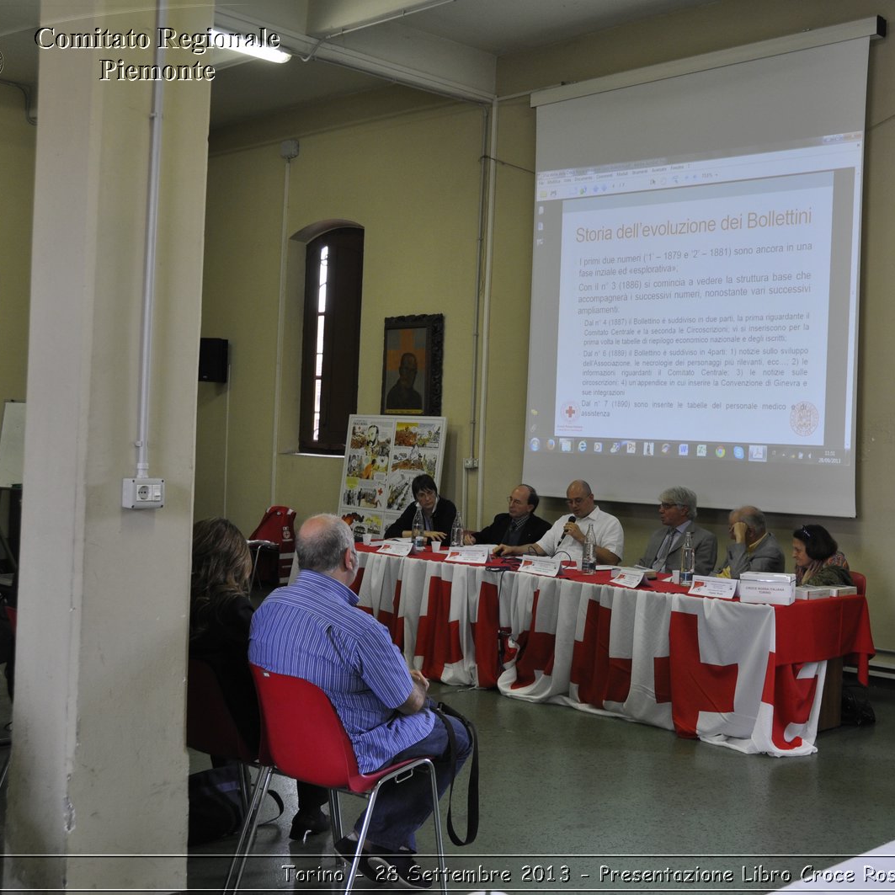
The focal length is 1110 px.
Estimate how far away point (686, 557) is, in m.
5.410
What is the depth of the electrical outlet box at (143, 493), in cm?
300.6
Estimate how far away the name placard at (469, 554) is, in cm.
599.6
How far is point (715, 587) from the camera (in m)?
4.984
